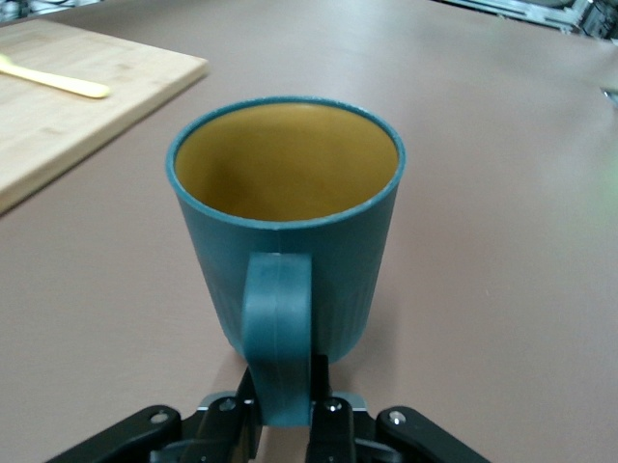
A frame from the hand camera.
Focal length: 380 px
Is the point at (561, 204) more distant from the camera than 70 centimeters?
[1] No [2] Yes
1
depth of the point at (56, 16)
[1] 12 centimeters [2] 116 centimeters [3] 26 centimeters [4] 55 centimeters
4
Compute the depth of the point at (575, 111) in camera coordinates.
[1] 60 centimeters [2] 104 centimeters [3] 178 centimeters
1
Is the point at (405, 94) out past 89 centimeters from the camera?
[1] No [2] Yes
1
